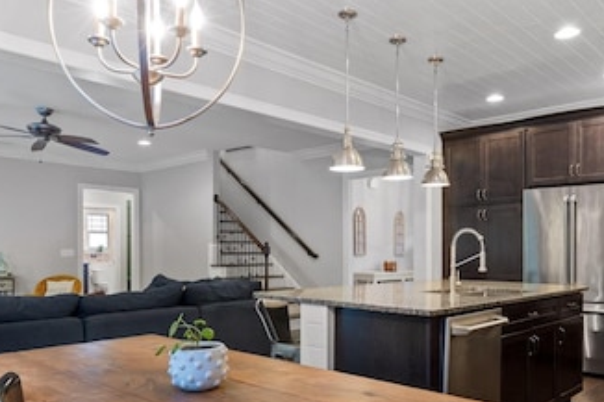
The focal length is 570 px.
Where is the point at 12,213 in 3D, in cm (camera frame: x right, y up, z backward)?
(-417, -22, -843)

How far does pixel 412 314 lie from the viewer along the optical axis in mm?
2847

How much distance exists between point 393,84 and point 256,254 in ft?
14.0

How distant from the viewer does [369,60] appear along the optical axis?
4467 millimetres

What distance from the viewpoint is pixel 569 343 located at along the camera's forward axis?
154 inches

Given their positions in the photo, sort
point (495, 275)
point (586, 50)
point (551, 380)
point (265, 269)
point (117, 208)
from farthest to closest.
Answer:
point (117, 208) → point (265, 269) → point (495, 275) → point (586, 50) → point (551, 380)

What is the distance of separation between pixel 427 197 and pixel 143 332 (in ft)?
10.9

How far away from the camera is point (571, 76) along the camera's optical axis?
16.1 feet

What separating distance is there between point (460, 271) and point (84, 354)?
4.51 m

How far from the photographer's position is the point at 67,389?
5.17 feet

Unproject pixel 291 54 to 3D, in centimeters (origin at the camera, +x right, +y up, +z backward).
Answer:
(-6, 106, -432)

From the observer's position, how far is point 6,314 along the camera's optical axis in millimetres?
3663

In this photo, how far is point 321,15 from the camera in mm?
3659

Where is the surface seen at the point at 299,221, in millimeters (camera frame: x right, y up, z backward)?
(-26, -342, -8857)

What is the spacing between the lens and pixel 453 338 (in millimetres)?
2812

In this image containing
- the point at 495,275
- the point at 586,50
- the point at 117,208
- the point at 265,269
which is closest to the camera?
the point at 586,50

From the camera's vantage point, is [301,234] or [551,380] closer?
[551,380]

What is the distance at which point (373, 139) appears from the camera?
5.37 metres

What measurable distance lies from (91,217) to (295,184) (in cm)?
501

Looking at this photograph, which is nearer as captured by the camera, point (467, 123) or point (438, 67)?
point (438, 67)

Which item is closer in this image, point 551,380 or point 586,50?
point 551,380

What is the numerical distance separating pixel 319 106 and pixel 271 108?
1.92ft

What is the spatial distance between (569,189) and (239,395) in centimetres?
452
